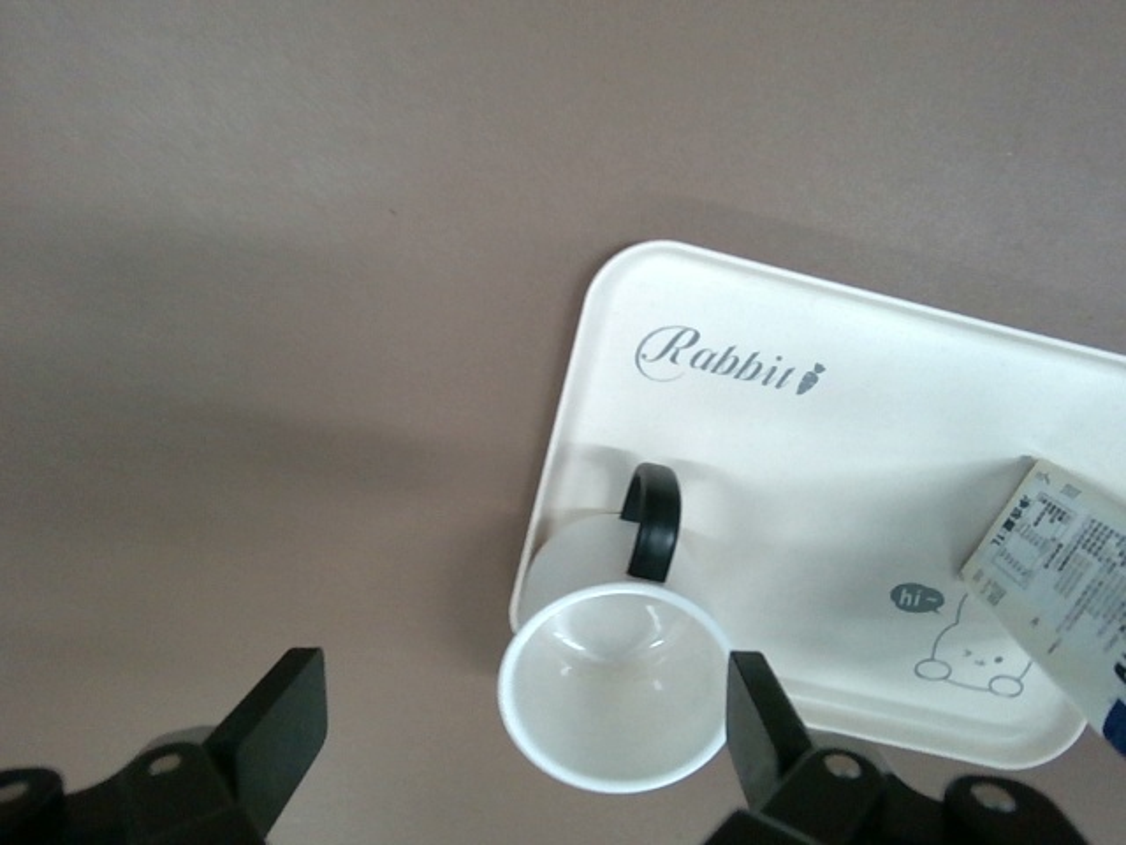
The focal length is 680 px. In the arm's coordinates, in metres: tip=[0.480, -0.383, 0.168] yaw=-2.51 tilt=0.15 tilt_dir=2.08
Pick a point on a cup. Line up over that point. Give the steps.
Cup: at (611, 687)
Spot straight below the gripper: (553, 473)
Offset right in the image ≈ 0.028 m
Offset up in the image ≈ -0.106 m
Image right, in the arm's axes = (cos(yaw), sin(yaw)) = (cos(-2.51), sin(-2.51)) = (-0.807, -0.590)
Image up, in the arm's axes = (-sin(yaw), cos(yaw)) = (0.590, -0.807)
Move = offset right * image right + offset up * image up = 0.028 * (-0.807, -0.590) + (-0.106) * (0.590, -0.807) = (-0.085, 0.069) m
New position = tip + move = (0.480, -0.383) + (-0.085, 0.069) = (0.395, -0.314) m
Length of the move = sqrt((-0.085)^2 + 0.069^2) = 0.109 m
Lined up before moving (within 0.02 m)? 0.109 >= 0.02, so no
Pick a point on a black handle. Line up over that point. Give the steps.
Black handle: at (651, 506)
Spot straight below the gripper: (553, 473)
Offset right in the image ≈ 0.041 m
Offset up in the image ≈ 0.007 m (measured in the arm's xy plane; from this camera angle, the point appears below the landing spot)
Image right, in the arm's axes = (cos(yaw), sin(yaw)) = (cos(-2.51), sin(-2.51)) = (-0.807, -0.590)
Image up, in the arm's axes = (-sin(yaw), cos(yaw)) = (0.590, -0.807)
Move = offset right * image right + offset up * image up = 0.041 * (-0.807, -0.590) + 0.007 * (0.590, -0.807) = (-0.029, -0.030) m
New position = tip + move = (0.480, -0.383) + (-0.029, -0.030) = (0.451, -0.413) m
Length of the move = sqrt((-0.029)^2 + (-0.030)^2) = 0.042 m
Lined up before moving (within 0.02 m)? 0.042 >= 0.02, so no
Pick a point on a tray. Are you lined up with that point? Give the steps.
Tray: at (847, 432)
Spot straight below the gripper: (553, 473)
Offset right in the image ≈ 0.142 m
Offset up in the image ≈ 0.019 m
Image right, in the arm's axes = (cos(yaw), sin(yaw)) = (cos(-2.51), sin(-2.51)) = (-0.807, -0.590)
Image up, in the arm's axes = (-sin(yaw), cos(yaw)) = (0.590, -0.807)
Move = offset right * image right + offset up * image up = 0.142 * (-0.807, -0.590) + 0.019 * (0.590, -0.807) = (-0.103, -0.099) m
New position = tip + move = (0.480, -0.383) + (-0.103, -0.099) = (0.377, -0.482) m
Length of the move = sqrt((-0.103)^2 + (-0.099)^2) = 0.143 m
Lined up (within 0.02 m)? 0.143 >= 0.02, so no
